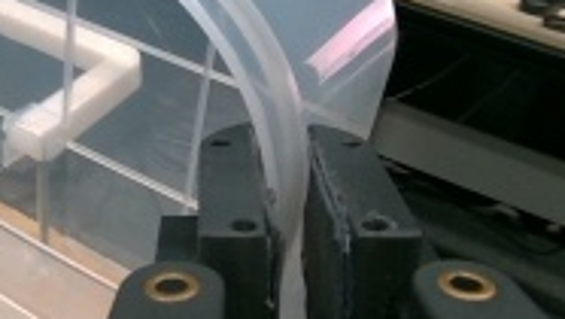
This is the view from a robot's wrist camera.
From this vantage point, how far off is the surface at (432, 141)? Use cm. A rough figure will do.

164 cm

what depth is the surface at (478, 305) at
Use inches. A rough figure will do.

3 in

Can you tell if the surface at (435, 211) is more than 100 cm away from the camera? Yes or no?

yes

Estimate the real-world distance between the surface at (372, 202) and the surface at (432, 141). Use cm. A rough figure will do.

159 cm

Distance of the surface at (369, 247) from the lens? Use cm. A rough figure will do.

8 cm

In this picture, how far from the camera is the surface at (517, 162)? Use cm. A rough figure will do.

158 cm

